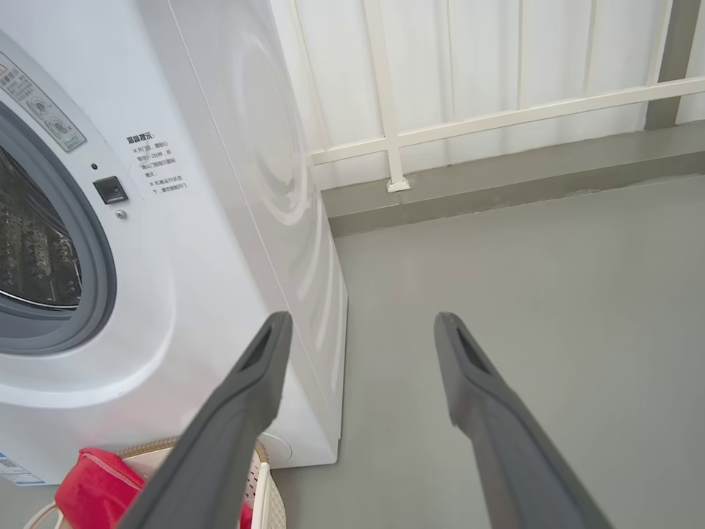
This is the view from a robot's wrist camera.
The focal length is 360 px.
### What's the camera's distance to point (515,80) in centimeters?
Roughly 119.4 cm from the viewpoint.

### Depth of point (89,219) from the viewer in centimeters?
I'd say 34.4 cm.

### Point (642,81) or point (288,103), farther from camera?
I think point (642,81).

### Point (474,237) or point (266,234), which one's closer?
I'd say point (266,234).

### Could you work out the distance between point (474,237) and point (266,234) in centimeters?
Somewhere around 76.8 cm.

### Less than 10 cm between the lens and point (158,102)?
No.

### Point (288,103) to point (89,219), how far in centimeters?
Somewhere around 37.7 cm.

